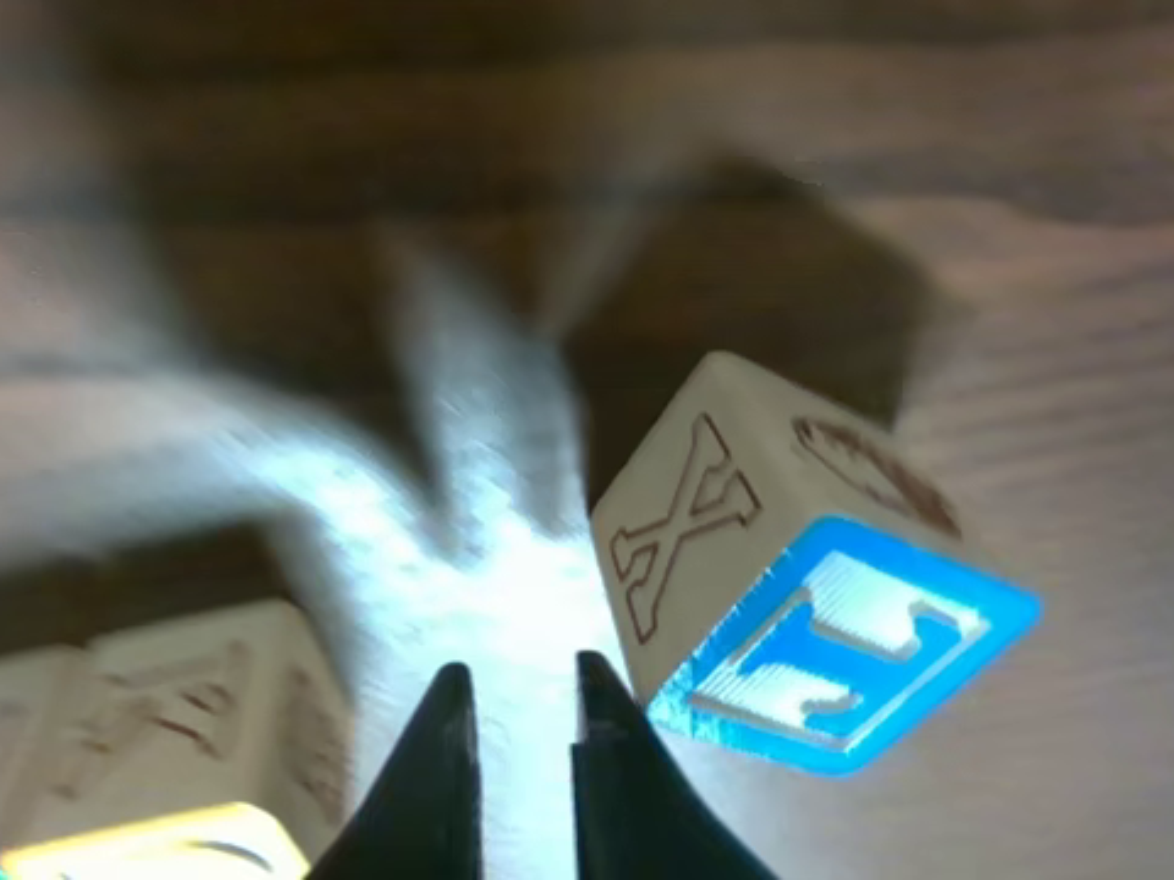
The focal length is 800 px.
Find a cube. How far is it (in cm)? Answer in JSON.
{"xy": [813, 602], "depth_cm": 7.7}
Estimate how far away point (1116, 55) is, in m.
0.078
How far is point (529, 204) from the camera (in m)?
0.081
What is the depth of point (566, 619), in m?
0.114
